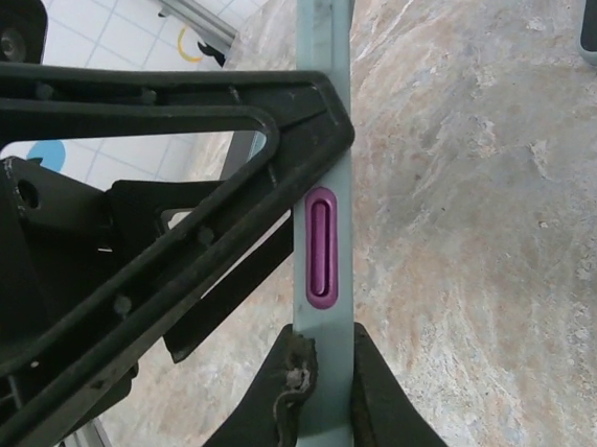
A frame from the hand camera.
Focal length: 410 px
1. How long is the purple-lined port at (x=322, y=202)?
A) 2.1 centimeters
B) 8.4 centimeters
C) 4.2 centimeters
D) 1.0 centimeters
A)
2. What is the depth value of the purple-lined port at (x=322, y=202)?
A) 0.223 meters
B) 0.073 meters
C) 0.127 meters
B)
